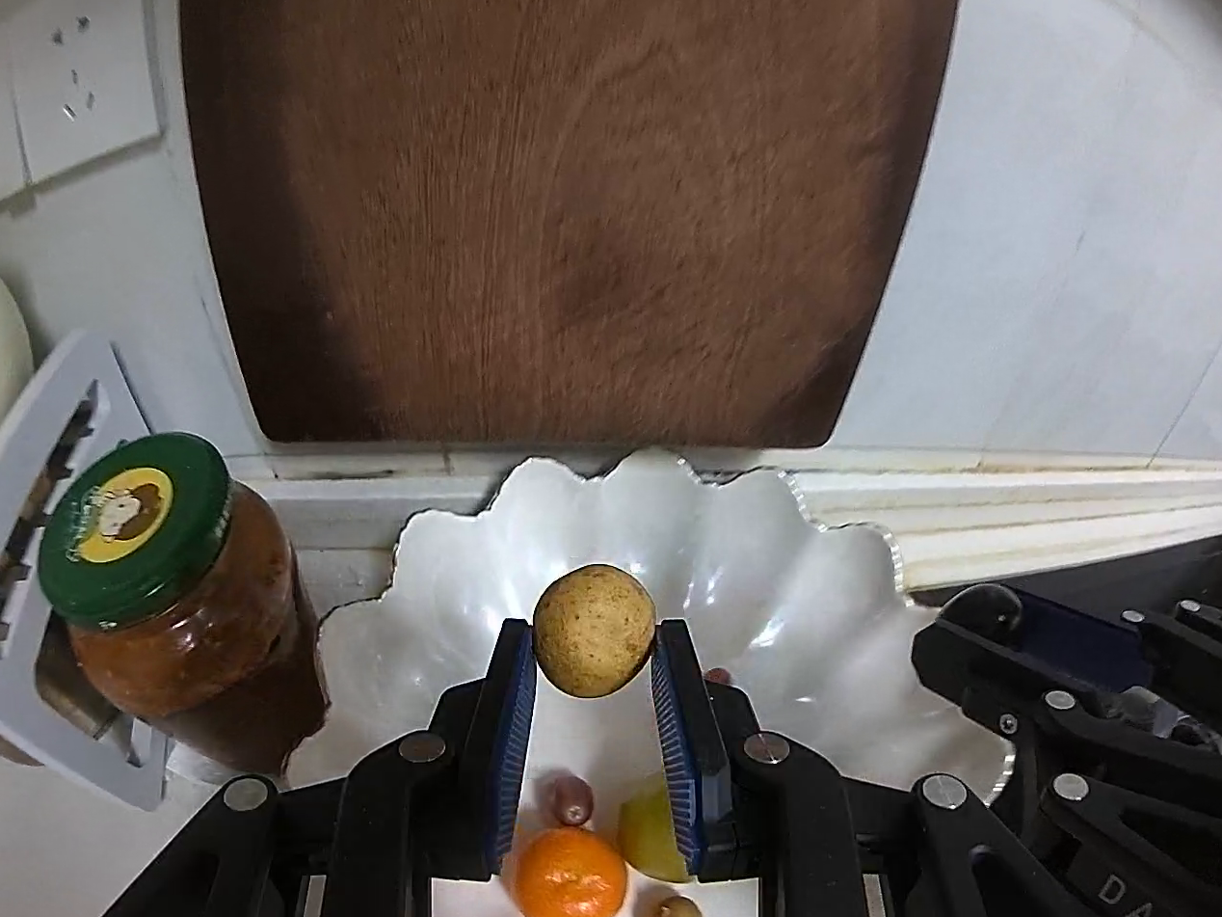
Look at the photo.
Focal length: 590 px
What distance is the small tan-yellow fruit at pixel <597, 615> from the camera at (centimeters)?
Answer:
It's roughly 11.0 cm from the lens.
Compute the depth of the yellow-green fruit at pixel <645, 837> in camera coordinates. [centimeters]
Answer:
Maybe 18.7 cm.
Planning a pinch grasp on the small tan-yellow fruit at pixel <597, 615>: how wide is it (centimeters)?
Answer:
I'd estimate 2.3 cm.
